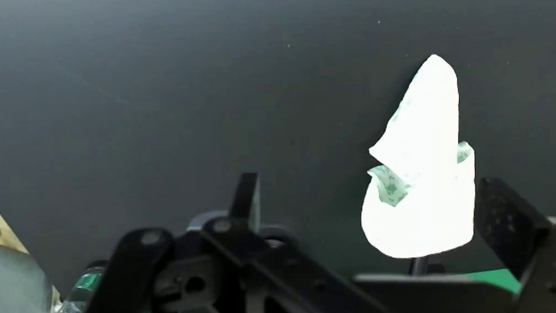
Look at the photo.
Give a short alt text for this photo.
Crumpled white cloth on a dark surface near a gripper

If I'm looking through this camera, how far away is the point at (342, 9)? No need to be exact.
51 centimetres.

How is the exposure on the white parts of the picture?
Overexposed, with most detail washed out

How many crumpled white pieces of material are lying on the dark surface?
There is one.

